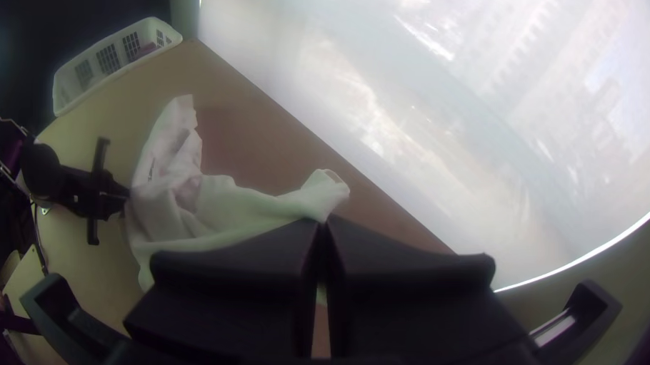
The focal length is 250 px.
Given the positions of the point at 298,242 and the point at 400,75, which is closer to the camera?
the point at 298,242

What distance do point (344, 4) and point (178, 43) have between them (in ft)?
1.924

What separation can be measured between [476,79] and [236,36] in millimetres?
909

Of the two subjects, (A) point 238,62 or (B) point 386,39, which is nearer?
(B) point 386,39

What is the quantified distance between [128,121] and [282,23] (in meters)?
0.558

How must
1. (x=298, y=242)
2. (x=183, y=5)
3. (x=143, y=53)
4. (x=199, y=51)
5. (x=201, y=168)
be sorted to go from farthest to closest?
(x=183, y=5), (x=143, y=53), (x=199, y=51), (x=201, y=168), (x=298, y=242)

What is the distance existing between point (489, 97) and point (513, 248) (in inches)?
19.81

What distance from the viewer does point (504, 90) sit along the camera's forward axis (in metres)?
0.393

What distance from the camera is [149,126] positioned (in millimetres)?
479

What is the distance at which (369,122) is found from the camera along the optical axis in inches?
27.85

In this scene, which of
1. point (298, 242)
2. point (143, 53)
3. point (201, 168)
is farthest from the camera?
point (143, 53)

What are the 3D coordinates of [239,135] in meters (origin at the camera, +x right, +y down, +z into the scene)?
(-0.197, -0.106, 0.535)

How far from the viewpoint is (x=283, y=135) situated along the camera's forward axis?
0.564 m

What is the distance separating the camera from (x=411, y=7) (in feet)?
1.355

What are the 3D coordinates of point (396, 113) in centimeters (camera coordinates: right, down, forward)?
(19.5, -18.4, 62.7)

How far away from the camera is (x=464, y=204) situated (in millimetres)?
649

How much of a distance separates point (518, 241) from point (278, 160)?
2.443ft

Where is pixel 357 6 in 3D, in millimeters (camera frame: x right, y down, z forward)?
(82, -434, 489)

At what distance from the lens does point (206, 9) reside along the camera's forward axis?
85.6 centimetres

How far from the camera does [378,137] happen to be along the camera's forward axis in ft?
2.356

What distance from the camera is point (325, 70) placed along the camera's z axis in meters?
0.691

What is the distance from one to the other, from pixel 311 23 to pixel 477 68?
1.559 ft

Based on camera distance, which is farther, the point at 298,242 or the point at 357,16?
the point at 357,16
